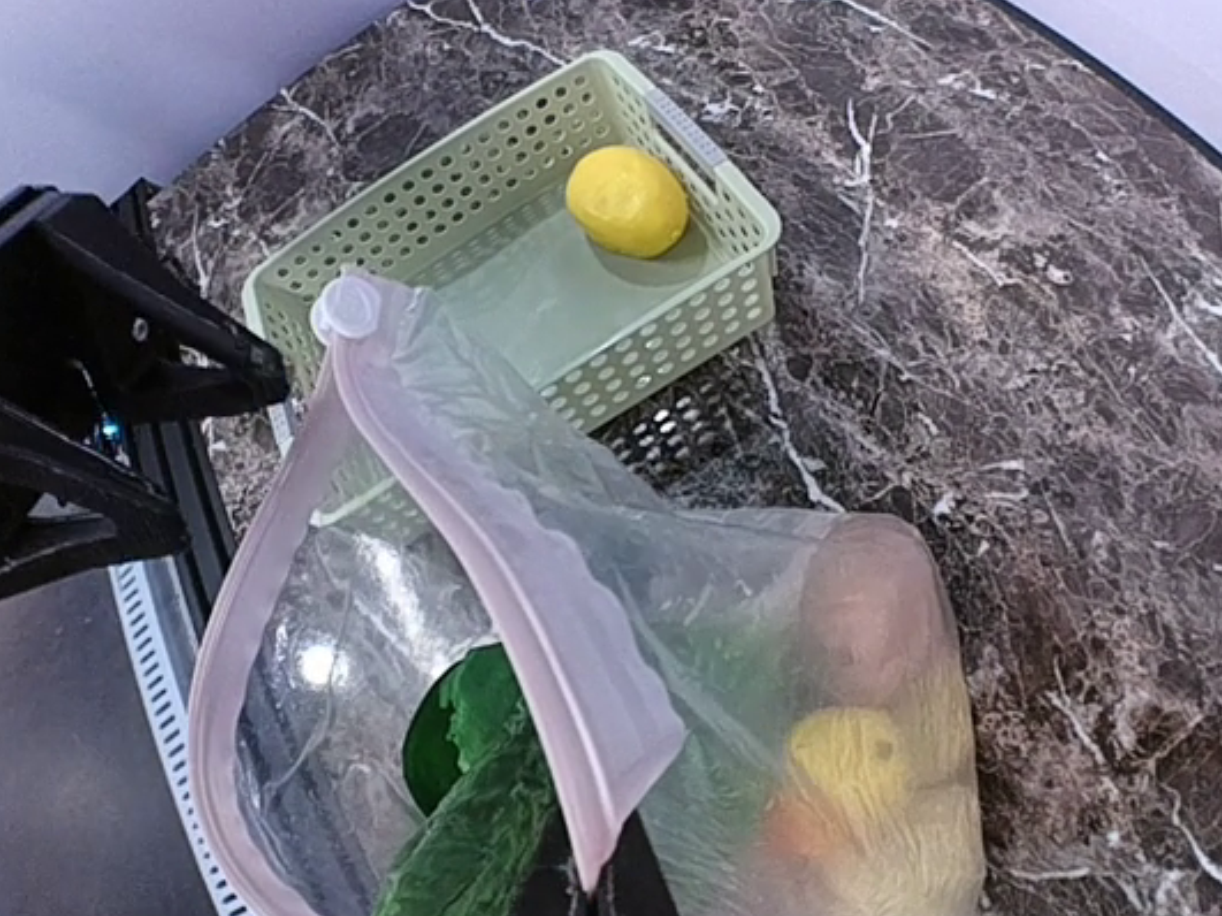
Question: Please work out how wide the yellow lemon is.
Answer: Approx. 2.6 inches

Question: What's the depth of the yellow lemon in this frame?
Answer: Approx. 18.0 inches

